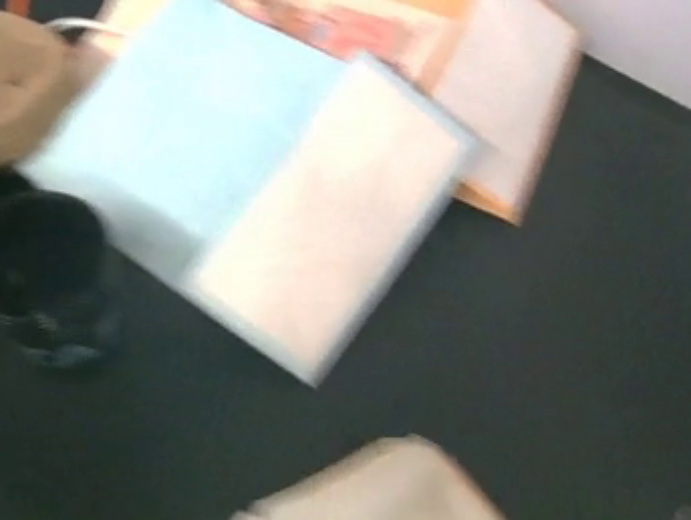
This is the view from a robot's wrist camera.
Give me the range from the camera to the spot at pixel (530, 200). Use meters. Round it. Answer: Maybe 0.62 m.
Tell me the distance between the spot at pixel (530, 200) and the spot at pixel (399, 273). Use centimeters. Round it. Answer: 13 cm or so.
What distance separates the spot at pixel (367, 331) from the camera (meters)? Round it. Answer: 0.55 m, roughly.
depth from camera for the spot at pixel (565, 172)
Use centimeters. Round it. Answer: Estimated at 64 cm.
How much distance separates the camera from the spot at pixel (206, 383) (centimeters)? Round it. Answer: 51 cm or so.
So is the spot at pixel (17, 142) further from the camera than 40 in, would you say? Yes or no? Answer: No
